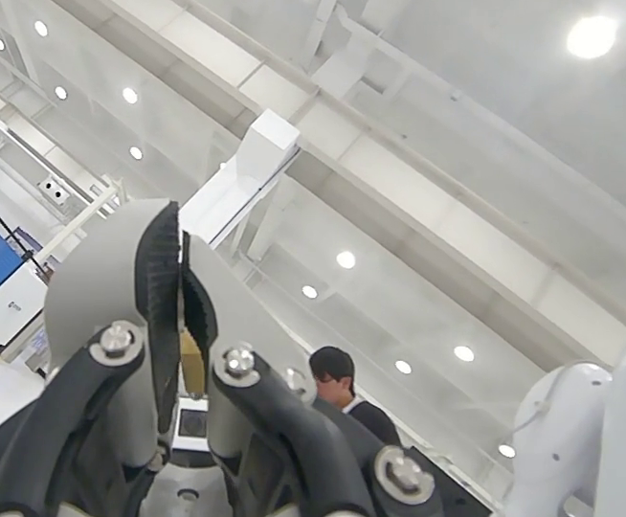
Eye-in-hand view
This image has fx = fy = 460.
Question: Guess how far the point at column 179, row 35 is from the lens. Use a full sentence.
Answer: The distance from the camera to the point at column 179, row 35 is 16.1 ft.

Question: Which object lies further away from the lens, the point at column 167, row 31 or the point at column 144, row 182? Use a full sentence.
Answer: Between the point at column 167, row 31 and the point at column 144, row 182, the greater distance from the camera belongs to the point at column 144, row 182.

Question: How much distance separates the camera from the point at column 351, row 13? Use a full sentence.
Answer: Relative to the camera, the point at column 351, row 13 sits at a depth of 14.0 ft.

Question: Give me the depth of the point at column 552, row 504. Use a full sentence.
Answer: From where the picture was taken, the point at column 552, row 504 is about 1.5 ft away.

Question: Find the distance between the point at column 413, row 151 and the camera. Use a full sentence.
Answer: Seen from the camera, the point at column 413, row 151 lies at a depth of 16.5 ft.

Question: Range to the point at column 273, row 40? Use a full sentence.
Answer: The distance from the camera to the point at column 273, row 40 is 16.7 ft.

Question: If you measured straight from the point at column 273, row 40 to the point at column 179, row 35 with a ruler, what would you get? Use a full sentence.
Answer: Going straight from the point at column 273, row 40 to the point at column 179, row 35 covers 3.5 ft.

